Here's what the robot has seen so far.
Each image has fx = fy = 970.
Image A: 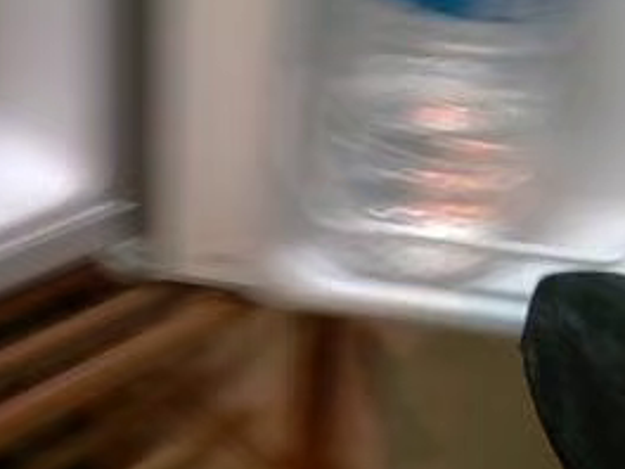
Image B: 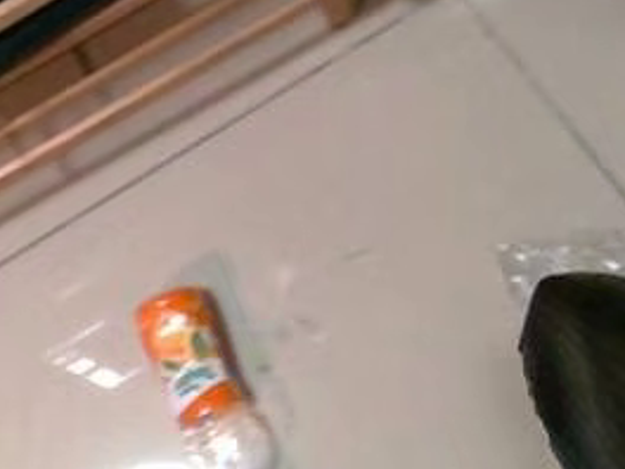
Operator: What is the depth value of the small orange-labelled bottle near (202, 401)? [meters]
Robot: roughly 0.695m
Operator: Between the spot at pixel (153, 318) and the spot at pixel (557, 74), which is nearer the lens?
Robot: the spot at pixel (153, 318)
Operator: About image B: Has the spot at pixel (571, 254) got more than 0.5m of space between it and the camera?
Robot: yes
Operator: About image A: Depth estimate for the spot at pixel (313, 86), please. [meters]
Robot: roughly 0.288m
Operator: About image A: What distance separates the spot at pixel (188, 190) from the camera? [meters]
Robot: roughly 0.308m
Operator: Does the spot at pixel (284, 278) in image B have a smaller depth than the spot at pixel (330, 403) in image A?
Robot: no
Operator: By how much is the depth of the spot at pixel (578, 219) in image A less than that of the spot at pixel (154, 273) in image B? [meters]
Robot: 0.445m
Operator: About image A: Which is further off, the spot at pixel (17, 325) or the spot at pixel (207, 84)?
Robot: the spot at pixel (17, 325)
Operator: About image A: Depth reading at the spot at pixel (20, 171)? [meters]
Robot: roughly 0.424m
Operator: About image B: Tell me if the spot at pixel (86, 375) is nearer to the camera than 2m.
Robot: yes
